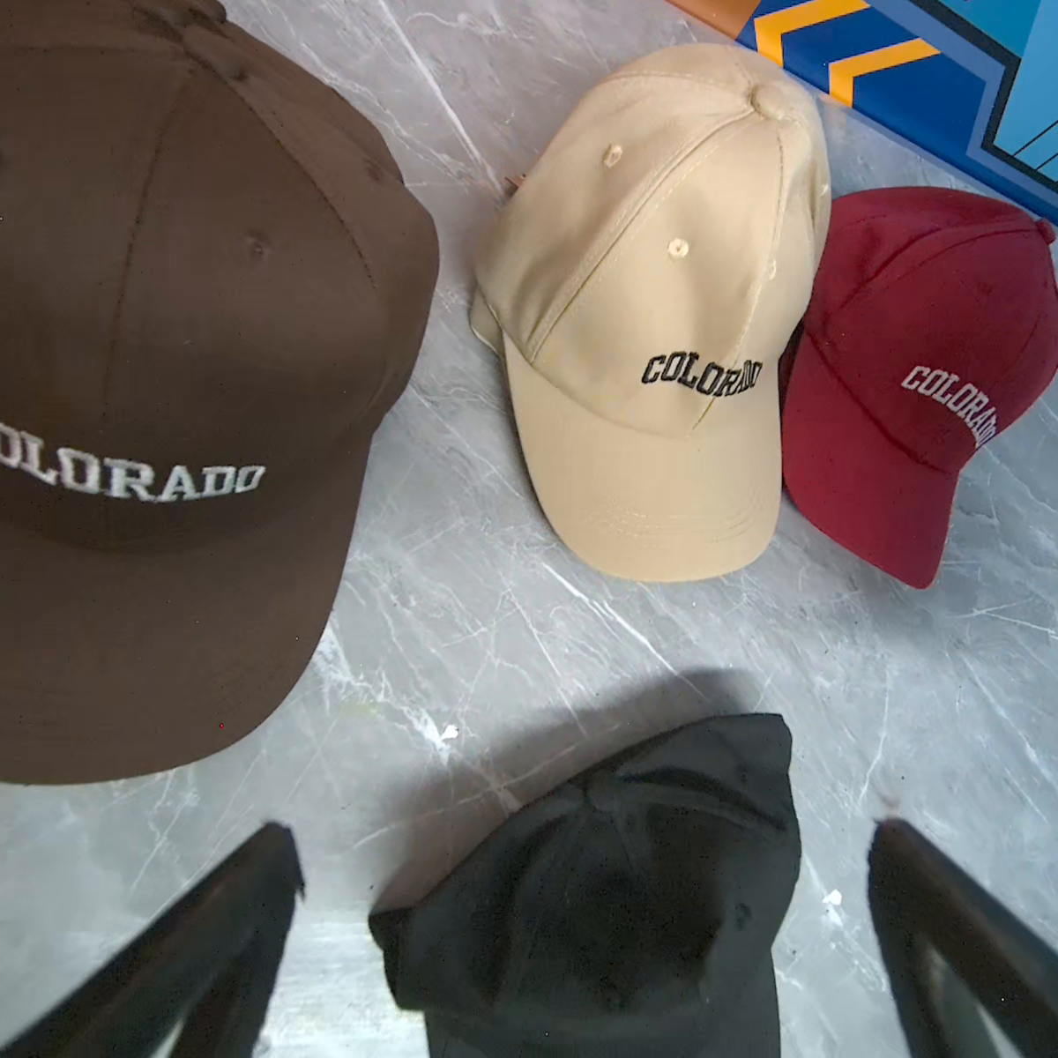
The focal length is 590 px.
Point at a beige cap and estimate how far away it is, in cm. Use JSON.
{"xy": [656, 240], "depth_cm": 25.7}
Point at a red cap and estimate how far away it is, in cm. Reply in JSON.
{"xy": [933, 343], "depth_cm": 36.3}
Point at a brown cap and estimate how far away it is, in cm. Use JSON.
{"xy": [109, 240], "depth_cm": 15.1}
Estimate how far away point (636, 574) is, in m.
0.316
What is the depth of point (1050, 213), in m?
0.673
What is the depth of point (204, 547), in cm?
21.9
